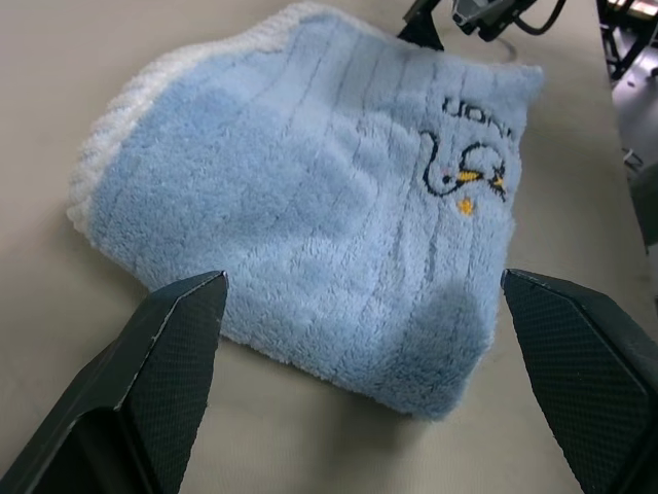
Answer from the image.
The distance between the camera and the towel at (x=309, y=186) comes out to 121 mm.
Between pixel (x=467, y=108) and pixel (x=561, y=281), the one lying at greater depth is pixel (x=467, y=108).
The image puts pixel (x=260, y=139) at a depth of 121 mm.
Seen from the camera, pixel (x=79, y=273) lies at a depth of 118 mm.
The segment joining pixel (x=288, y=225) and the towel at (x=309, y=186) has a length of 15 mm.
